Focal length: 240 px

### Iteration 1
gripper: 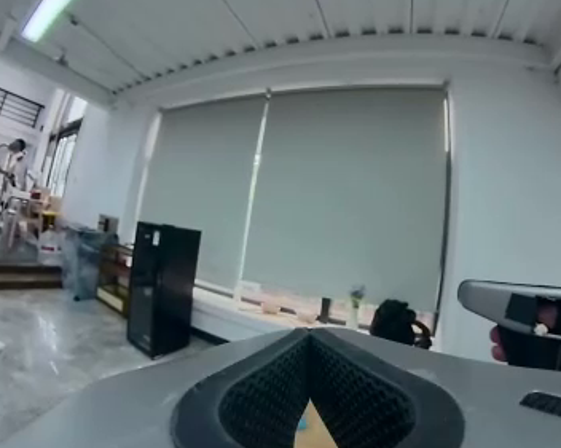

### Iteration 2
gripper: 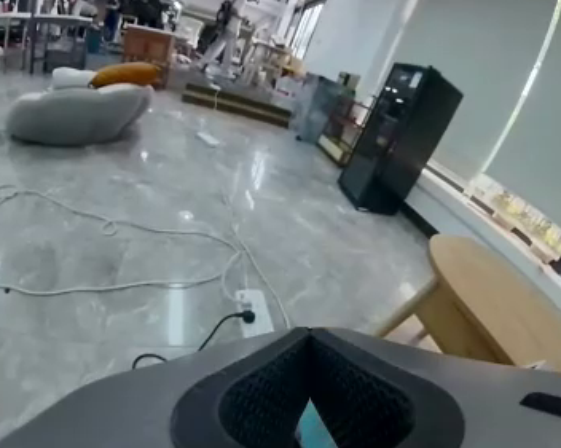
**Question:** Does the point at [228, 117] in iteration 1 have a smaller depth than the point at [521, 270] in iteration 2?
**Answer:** No.

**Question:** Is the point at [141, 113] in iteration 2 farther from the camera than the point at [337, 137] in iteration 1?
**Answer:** No.

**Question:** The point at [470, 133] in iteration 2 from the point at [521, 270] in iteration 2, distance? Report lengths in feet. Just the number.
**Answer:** 3.7

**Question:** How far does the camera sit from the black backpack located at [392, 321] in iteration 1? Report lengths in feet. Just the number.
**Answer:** 4.8

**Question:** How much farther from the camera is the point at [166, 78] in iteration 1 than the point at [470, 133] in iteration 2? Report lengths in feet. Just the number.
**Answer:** 3.8

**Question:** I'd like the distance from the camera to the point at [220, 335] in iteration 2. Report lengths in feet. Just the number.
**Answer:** 2.0

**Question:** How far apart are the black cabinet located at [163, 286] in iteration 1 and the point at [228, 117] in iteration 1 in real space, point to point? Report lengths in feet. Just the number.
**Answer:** 6.1

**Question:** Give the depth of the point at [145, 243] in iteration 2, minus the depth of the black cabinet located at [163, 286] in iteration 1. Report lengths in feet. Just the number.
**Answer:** -3.0

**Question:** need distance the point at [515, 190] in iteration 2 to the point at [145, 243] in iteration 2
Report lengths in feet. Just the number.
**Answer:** 6.9

